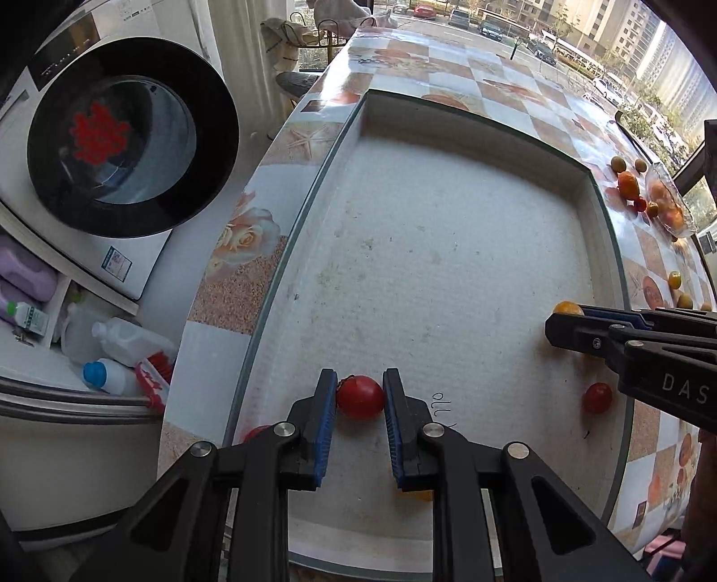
- How far away does pixel (457, 322) sit from the point where this was shot, in centimetres?
- 14.2 cm
- How far back from the lens is pixel (478, 164), in centimetres?
- 18.8 cm
- Pixel (332, 459) or pixel (481, 164): which one is nearer the camera?
- pixel (332, 459)
- the depth at pixel (591, 329), in centimetres?
- 10.0 cm
- Work out whether pixel (454, 120) or pixel (179, 368) is the more distant one.
- pixel (454, 120)
- Compute the norm of the vector from pixel (481, 164) to pixel (454, 120). Use centimetres.
- 4.3 cm
